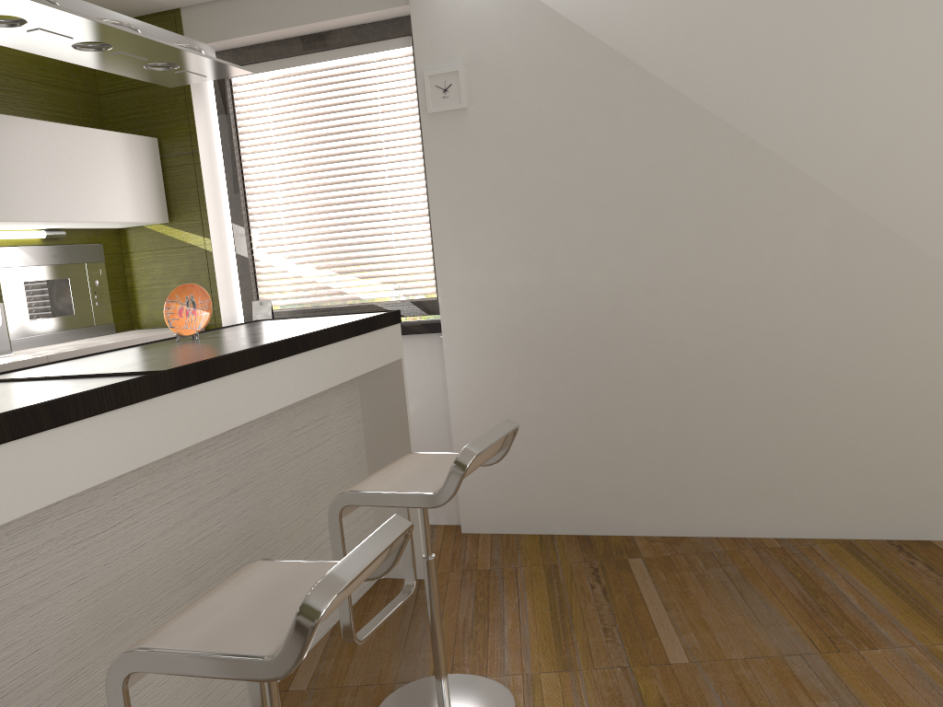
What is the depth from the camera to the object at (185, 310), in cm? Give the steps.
Edge pixels: (187, 283), (187, 335)
Physical size across the view ≈ 18.0 cm
Size in the image = 335 - 283 = 52 px
Focal length ≈ 820 px
Depth = focal length × physical size / size in the image = 820 × 18.0 / 52 = 283.8 cm
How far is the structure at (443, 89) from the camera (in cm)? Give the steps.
Edge pixels: (443, 70), (447, 111)
Physical size across the view ≈ 18.2 cm
Size in the image = √((447 - 443)² + (111 - 70)²) = 41 px
Depth = focal length × physical size / size in the image = 820 × 18.2 / 41 = 364.0 cm
